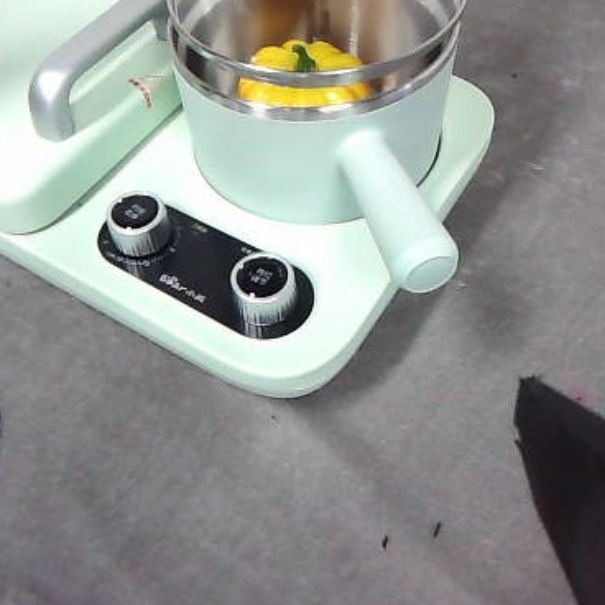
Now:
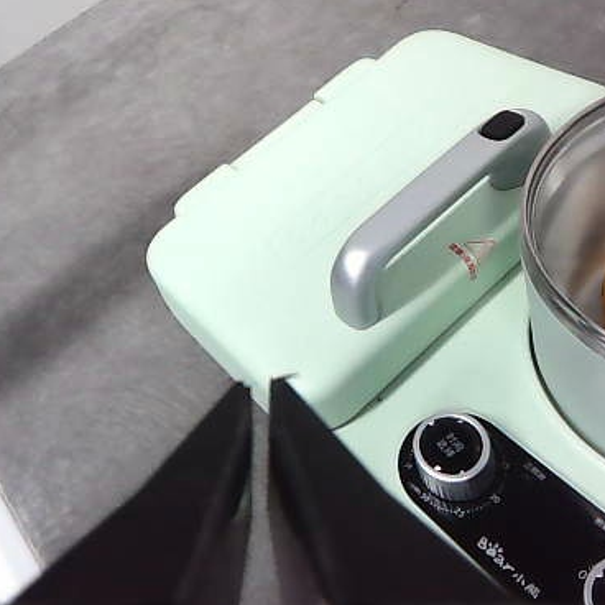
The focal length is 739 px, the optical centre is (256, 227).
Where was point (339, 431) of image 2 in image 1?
[46, 231]
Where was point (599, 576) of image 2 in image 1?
[241, 267]
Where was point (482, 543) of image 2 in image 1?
[163, 278]
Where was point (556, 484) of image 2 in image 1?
[214, 233]
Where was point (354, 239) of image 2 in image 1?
[45, 64]
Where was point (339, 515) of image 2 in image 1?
on the gripper
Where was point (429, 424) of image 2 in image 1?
[118, 202]
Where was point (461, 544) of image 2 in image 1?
[149, 282]
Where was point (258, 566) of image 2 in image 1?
out of view
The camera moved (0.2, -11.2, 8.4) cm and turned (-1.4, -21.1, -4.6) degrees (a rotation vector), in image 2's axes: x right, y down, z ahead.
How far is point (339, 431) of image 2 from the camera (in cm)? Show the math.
In image 1: (46, 231)
Lens distortion: small
Without the rotation = (46, 231) rotated by (1.4, 21.1, 4.6) degrees = (324, 207)
Disparity in y = 207 − 431 = -224 px
Pixels from centre = 207 − 227 = -20 px
Depth = (focal length × move down − pixels from centre × move ahead) / disparity = (739 × (-11.2) − (-20) × 8.4) / (-224) = (-8276.8 − (-168)) / (-224) = -8108.8 / (-224) = 36.2 cm
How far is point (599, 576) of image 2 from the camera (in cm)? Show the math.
In image 1: (241, 267)
Lens distortion: small
Without the rotation = (241, 267) rotated by (1.4, 21.1, 4.6) degrees = (521, 261)
Disparity in y = 261 − 576 = -315 px
Pixels from centre = 261 − 227 = 34 px
Depth = (focal length × move down − pixels from centre × move ahead) / disparity = (739 × (-11.2) − 34 × 8.4) / (-315) = (-8276.8 − 285.6) / (-315) = -8562.4 / (-315) = 27.2 cm
